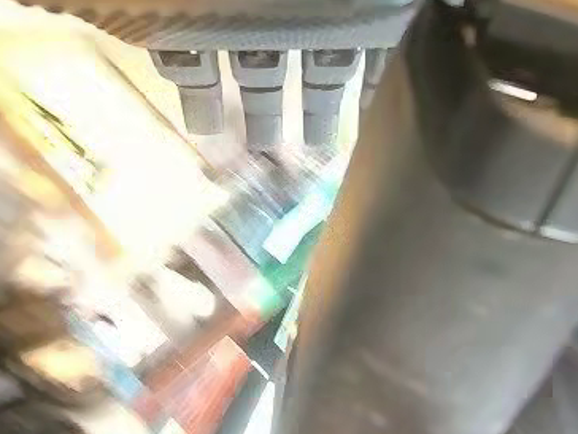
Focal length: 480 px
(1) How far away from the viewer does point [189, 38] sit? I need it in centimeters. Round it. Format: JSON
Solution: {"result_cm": 8}
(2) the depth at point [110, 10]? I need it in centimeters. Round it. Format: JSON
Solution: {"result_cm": 7}
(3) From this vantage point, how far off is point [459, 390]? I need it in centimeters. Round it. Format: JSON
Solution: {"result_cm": 6}
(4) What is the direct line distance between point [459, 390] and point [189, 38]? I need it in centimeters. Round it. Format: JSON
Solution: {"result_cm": 6}
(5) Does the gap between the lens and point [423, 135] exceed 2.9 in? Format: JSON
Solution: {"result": false}
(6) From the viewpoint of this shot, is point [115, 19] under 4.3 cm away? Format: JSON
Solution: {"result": false}
